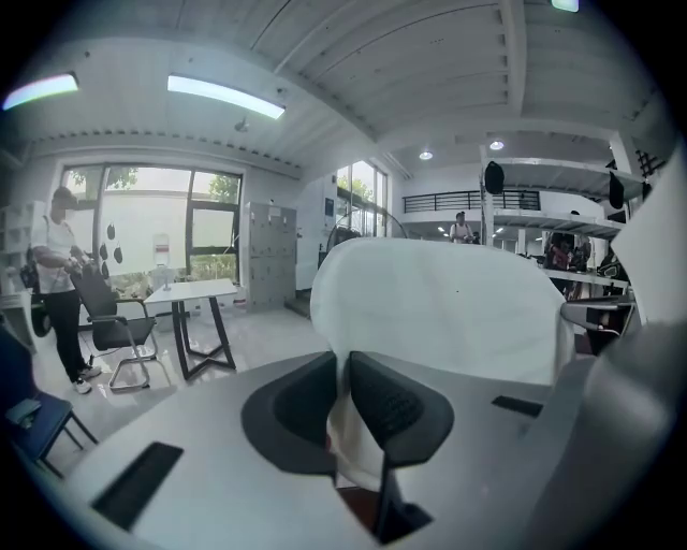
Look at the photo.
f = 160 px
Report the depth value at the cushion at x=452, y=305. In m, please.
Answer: 0.23 m.
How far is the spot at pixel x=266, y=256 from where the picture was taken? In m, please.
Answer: 3.23 m.
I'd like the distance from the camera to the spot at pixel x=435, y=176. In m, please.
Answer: 7.54 m.
